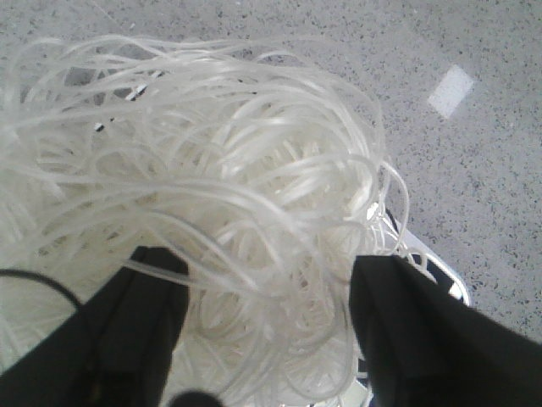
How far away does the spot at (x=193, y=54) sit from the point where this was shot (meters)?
0.231
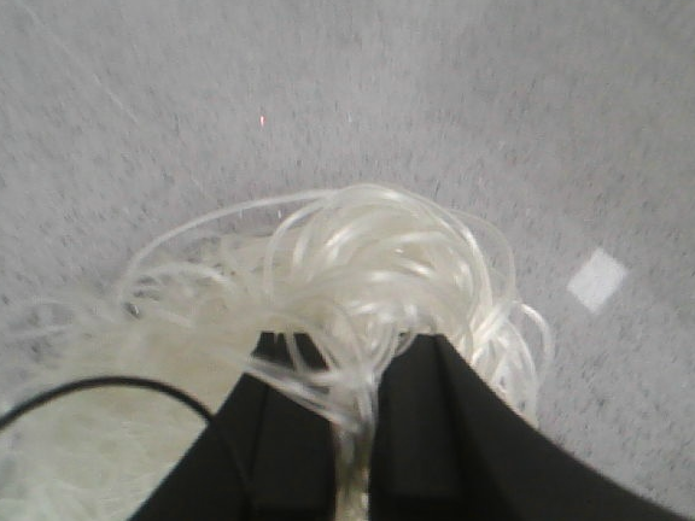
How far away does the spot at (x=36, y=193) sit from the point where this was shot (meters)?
0.308
